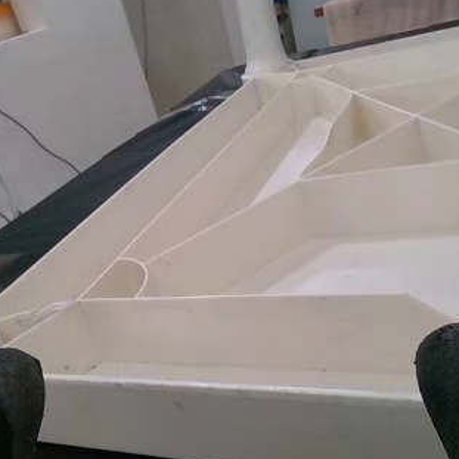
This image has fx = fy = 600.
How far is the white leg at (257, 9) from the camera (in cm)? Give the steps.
Actual span: about 3.5 cm
Endpoints: (237, 12), (274, 7)
Span in pixels = sqrt((274 - 237)^2 + (12 - 7)^2) = 37 px
Distance from the camera = focal length * actual span / span in pixels = 600 * 3.5 / 37 = 56.8 cm
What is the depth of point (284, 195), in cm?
28.0
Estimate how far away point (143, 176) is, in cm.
34.3
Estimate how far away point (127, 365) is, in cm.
24.3
